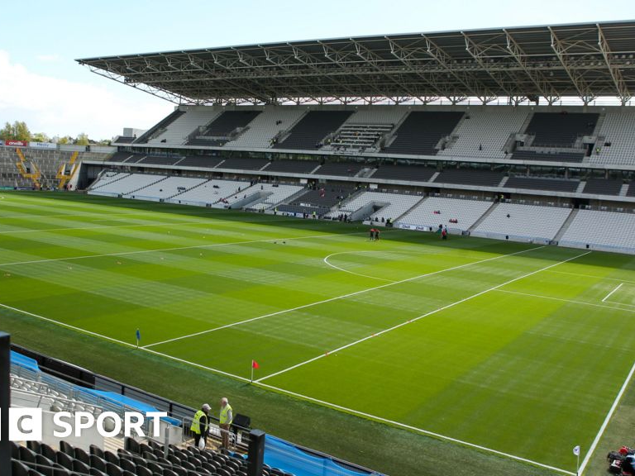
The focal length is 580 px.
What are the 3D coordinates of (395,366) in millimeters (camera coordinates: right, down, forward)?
(2434, 3997, 17836)

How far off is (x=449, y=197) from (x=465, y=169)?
458 cm

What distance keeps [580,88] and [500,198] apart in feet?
45.7

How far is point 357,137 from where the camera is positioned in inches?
2939

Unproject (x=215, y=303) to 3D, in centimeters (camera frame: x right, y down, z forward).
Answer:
(-427, 276, 2425)

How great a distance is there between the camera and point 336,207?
6715 centimetres

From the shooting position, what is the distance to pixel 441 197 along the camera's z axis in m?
65.0

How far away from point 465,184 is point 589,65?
17.8 m

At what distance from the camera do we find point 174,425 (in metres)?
12.0

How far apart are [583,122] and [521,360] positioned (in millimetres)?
52803

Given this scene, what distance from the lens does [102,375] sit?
15.9 meters

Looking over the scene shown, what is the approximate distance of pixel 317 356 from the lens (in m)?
18.5

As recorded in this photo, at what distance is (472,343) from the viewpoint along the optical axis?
67.3 feet

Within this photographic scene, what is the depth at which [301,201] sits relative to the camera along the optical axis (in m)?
70.0

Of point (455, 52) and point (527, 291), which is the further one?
point (455, 52)

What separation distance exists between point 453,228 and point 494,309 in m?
33.4

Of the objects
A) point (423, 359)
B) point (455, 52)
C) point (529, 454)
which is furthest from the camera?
point (455, 52)

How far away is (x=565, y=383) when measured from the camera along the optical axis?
17086 mm

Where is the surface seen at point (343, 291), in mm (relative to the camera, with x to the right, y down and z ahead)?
(1268, 2579, 27805)

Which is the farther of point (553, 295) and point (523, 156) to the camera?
point (523, 156)

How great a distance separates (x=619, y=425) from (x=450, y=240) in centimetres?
3755

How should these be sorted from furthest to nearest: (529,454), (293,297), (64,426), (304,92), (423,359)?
(304,92), (293,297), (423,359), (529,454), (64,426)

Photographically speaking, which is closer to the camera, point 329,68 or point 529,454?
point 529,454
